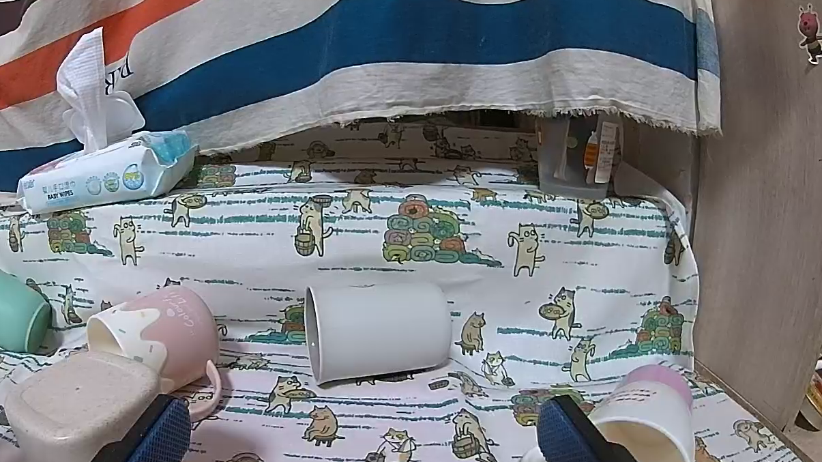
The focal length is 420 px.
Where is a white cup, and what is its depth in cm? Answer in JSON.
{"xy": [374, 328], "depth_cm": 31.8}
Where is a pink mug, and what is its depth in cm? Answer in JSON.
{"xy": [166, 328], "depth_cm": 28.6}
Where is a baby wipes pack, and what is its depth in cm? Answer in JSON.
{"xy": [143, 165], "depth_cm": 36.5}
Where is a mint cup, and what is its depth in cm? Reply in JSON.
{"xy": [10, 316], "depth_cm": 35.4}
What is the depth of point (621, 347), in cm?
39.2
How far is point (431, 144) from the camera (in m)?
0.506
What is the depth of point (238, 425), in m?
0.283
